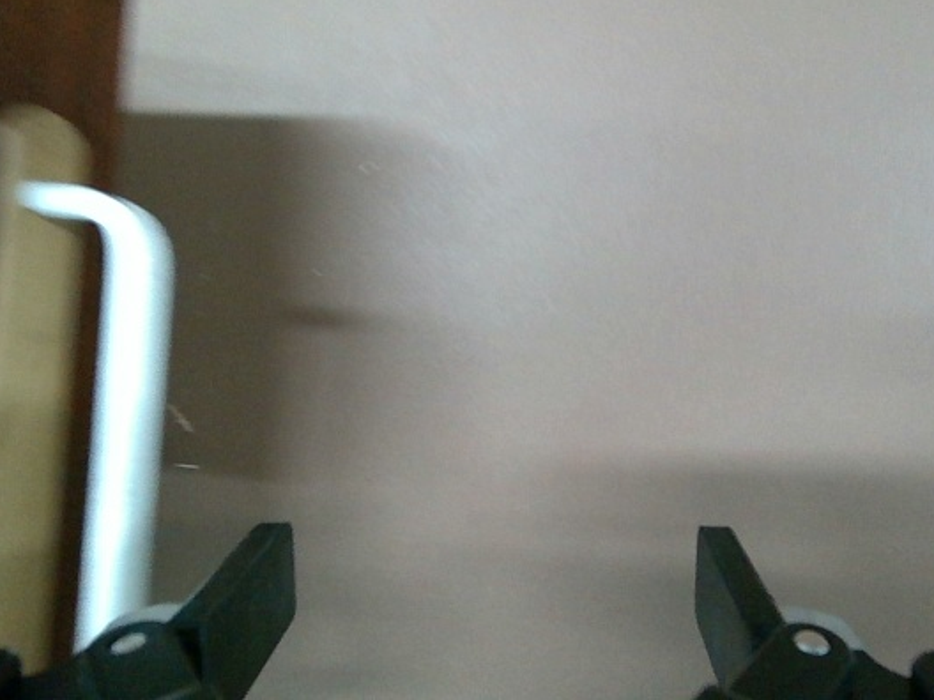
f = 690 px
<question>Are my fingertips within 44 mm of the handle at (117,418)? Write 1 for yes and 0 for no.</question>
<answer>0</answer>
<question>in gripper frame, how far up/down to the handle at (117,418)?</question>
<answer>up 25 mm</answer>
